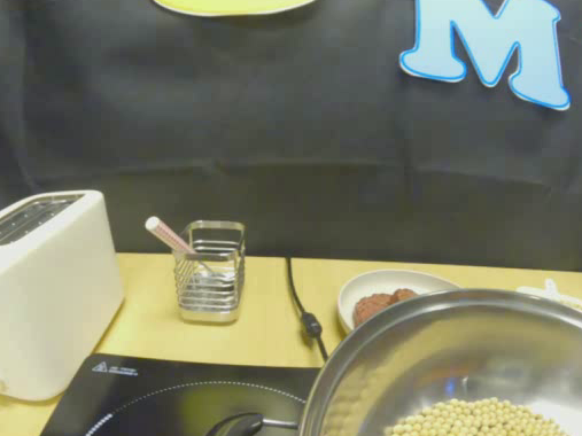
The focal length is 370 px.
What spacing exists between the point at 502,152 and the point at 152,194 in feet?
2.083

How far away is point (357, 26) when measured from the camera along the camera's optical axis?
51.6 cm

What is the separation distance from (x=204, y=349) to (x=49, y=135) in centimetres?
49.9

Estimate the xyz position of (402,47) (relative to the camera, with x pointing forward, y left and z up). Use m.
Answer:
(0.532, -0.185, 0.330)

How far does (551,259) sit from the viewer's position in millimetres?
672

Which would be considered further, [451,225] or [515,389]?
[451,225]

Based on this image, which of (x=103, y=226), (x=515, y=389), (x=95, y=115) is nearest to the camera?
(x=515, y=389)

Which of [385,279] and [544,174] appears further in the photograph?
[544,174]

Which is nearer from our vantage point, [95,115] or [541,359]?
[541,359]

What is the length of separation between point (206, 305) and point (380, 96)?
0.453 metres

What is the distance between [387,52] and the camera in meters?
0.533

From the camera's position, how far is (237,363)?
0.379 m

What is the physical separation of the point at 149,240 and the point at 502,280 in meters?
0.663

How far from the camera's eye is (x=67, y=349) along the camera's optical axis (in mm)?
309

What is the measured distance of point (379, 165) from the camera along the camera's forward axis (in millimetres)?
608

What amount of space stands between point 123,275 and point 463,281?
0.596 meters

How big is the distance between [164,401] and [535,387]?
1.004ft

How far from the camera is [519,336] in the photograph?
0.752 ft

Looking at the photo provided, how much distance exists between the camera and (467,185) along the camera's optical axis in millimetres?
620

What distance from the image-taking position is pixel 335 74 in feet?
1.792

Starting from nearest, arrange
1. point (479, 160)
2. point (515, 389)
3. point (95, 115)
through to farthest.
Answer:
point (515, 389) → point (95, 115) → point (479, 160)

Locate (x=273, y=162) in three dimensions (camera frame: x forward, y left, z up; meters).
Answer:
(0.598, 0.027, 0.105)

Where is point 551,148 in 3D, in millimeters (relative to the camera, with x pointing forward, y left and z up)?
(586, -514, 187)
